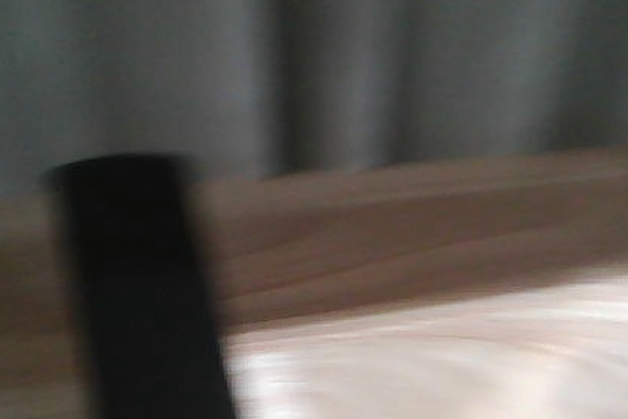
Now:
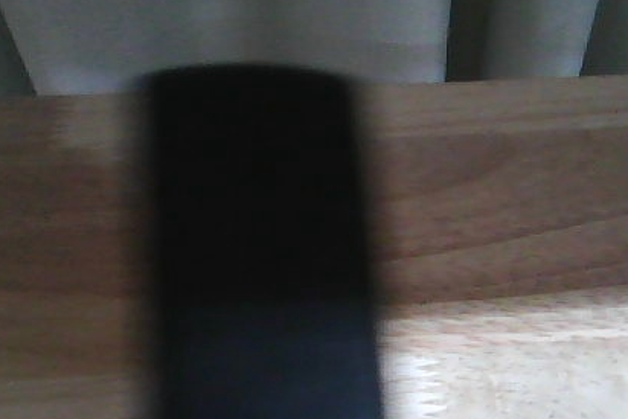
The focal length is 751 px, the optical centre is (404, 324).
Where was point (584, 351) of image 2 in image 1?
[386, 339]
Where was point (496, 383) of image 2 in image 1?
[332, 365]
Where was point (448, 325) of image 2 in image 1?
[291, 332]
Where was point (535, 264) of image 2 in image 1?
[348, 289]
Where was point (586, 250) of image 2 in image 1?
[381, 277]
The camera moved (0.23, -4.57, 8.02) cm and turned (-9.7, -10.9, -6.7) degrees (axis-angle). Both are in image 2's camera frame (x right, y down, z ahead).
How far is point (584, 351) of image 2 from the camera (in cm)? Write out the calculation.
In image 1: (386, 339)
Lens distortion: small
With the camera's turn undone = (386, 339) rotated by (9.7, 10.9, 6.7) degrees = (537, 217)
Shift in y = 217 - 351 = -134 px
Pixels from centre = 217 - 324 = -107 px
Depth = (focal length * move down - pixels from centre * move ahead) / shift = (751 * (-4.57) - (-107) * 8.02) / (-134) = (-3432.07 - (-858.14)) / (-134) = -2573.93 / (-134) = 19.2 cm
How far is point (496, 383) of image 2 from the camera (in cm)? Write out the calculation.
In image 1: (332, 365)
Lens distortion: small
With the camera's turn undone = (332, 365) rotated by (9.7, 10.9, 6.7) degrees = (479, 237)
Shift in y = 237 - 383 = -146 px
Pixels from centre = 237 - 324 = -87 px
Depth = (focal length * move down - pixels from centre * move ahead) / shift = (751 * (-4.57) - (-87) * 8.02) / (-146) = (-3432.07 - (-697.74)) / (-146) = -2734.33 / (-146) = 18.7 cm
